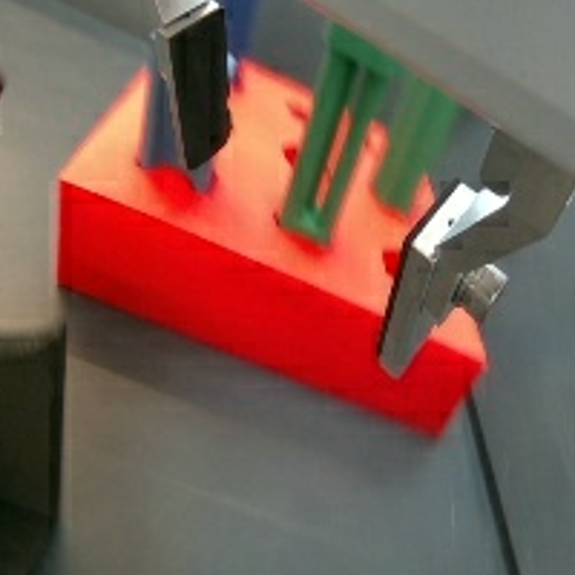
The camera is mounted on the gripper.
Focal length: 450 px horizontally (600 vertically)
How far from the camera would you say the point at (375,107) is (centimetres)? 22.2
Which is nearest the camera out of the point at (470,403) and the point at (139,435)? point at (139,435)
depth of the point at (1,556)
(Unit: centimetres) 14.3
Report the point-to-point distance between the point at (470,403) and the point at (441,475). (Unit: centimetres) 6.0
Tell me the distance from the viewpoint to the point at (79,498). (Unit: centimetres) 17.1
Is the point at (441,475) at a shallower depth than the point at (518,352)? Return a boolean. True
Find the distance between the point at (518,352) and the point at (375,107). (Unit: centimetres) 16.5
